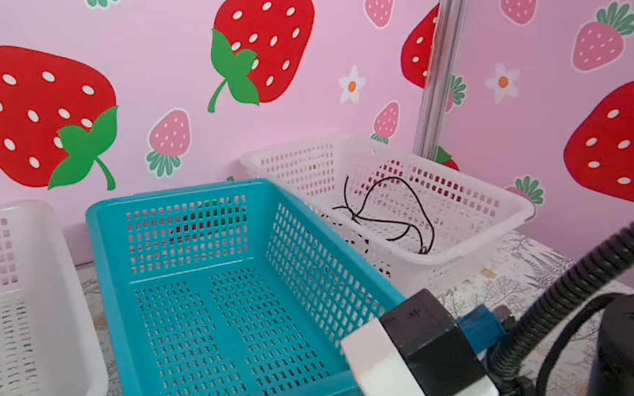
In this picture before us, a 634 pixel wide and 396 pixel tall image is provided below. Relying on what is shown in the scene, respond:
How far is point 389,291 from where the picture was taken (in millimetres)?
477

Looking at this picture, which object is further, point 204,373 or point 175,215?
point 175,215

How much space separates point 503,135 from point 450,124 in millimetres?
108

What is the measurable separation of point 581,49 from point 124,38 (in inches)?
26.43

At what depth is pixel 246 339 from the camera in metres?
0.541

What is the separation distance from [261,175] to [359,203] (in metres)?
0.233

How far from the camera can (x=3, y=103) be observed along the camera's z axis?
0.526 m

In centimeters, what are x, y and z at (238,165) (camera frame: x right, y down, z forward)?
(-13.2, -5.0, 77.4)

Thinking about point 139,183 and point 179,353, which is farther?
point 139,183

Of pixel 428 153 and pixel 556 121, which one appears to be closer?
pixel 556 121

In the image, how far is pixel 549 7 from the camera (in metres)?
0.813

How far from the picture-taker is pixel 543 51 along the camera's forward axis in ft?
2.735

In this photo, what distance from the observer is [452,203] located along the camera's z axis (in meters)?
0.765

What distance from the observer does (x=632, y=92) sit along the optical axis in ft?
2.478

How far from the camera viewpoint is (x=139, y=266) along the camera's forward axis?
0.597 meters

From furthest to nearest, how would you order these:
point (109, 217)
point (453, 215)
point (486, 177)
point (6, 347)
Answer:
point (486, 177), point (453, 215), point (109, 217), point (6, 347)

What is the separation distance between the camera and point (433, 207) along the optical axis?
784 millimetres

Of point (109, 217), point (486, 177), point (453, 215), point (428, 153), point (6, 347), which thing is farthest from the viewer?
point (428, 153)

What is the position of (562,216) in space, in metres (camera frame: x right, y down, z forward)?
(0.393, 0.028, 0.867)

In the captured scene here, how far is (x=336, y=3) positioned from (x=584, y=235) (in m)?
0.526

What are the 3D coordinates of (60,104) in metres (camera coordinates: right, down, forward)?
(-0.329, -0.111, 0.569)

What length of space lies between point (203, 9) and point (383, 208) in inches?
16.54

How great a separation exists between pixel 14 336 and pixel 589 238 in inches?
32.98
